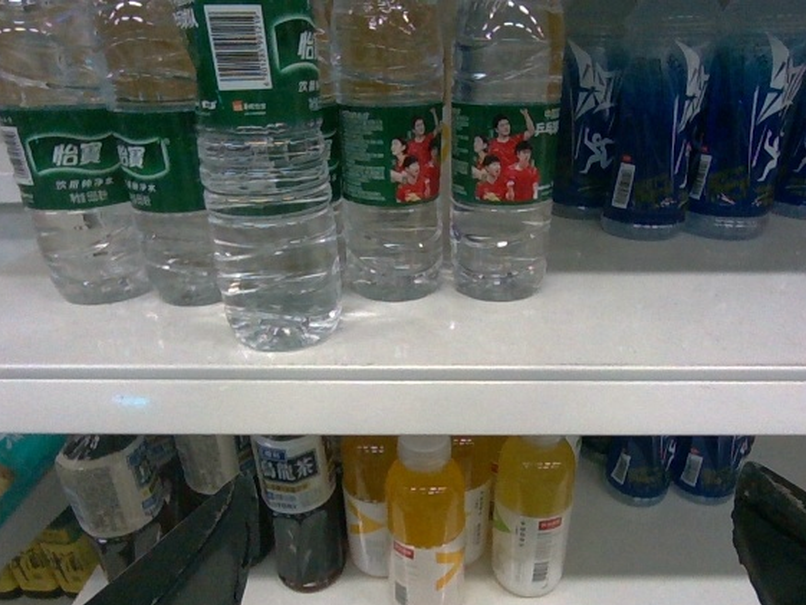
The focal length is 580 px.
[request] From the fingertips, how far forward (along the gripper axis) is the yellow juice bottle located at (425,518)?
[reply] 9.4 in
[request] Does the yellow juice bottle located at (425,518) lie on the left-hand or right-hand side of the gripper?
[reply] left
[request] image from the wrist: is it up or down to get on the yellow juice bottle located at (425,518)
[reply] down
